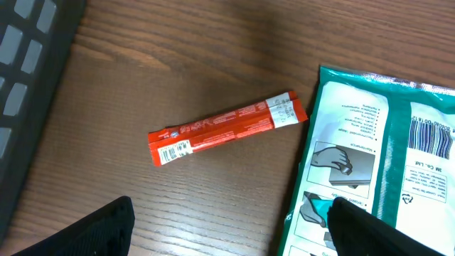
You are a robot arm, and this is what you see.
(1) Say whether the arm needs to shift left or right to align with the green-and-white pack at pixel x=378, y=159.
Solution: right
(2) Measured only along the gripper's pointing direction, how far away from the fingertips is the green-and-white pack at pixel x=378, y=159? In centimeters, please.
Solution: 9.6 centimeters
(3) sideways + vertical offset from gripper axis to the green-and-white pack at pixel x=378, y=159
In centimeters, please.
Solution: 13.0 centimeters right, then 3.9 centimeters down
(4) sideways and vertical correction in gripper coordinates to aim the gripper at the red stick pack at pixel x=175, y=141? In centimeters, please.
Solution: 5.2 centimeters left, then 4.1 centimeters down
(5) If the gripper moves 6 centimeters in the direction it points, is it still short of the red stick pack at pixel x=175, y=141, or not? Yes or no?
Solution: yes
